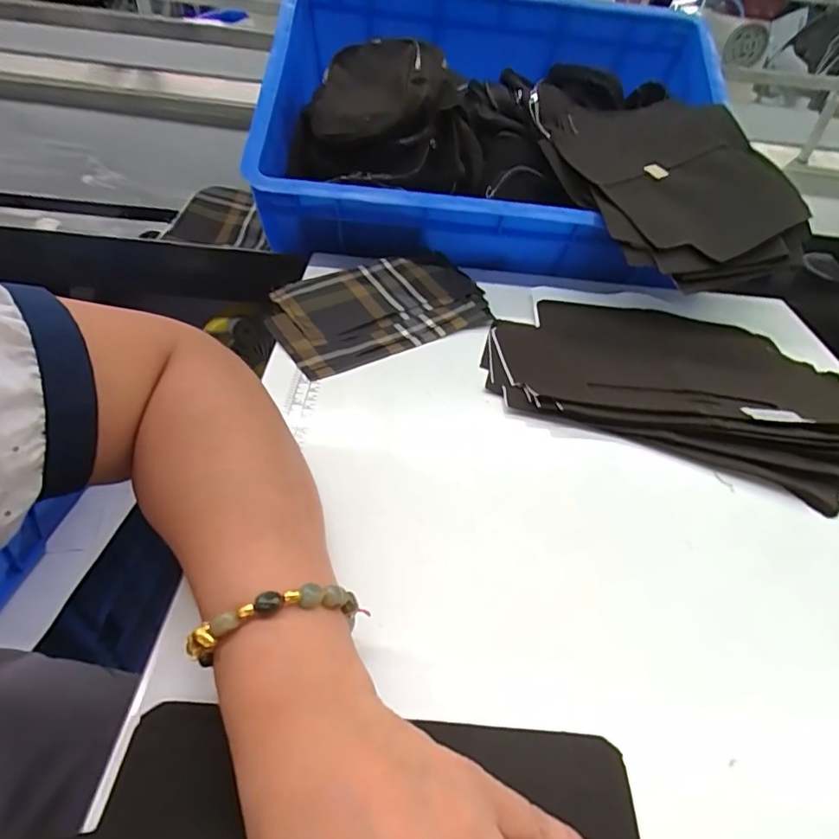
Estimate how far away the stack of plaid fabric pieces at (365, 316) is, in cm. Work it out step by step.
Edge pixels: (277, 342), (470, 278)
True span: about 19.8 cm
Span in the image = sqrt((470 - 277)^2 + (342 - 278)^2) = 203 px
Focal length: about 510 px
Distance = focal length * true span / span in the image = 510 * 19.8 / 203 = 49.7 cm
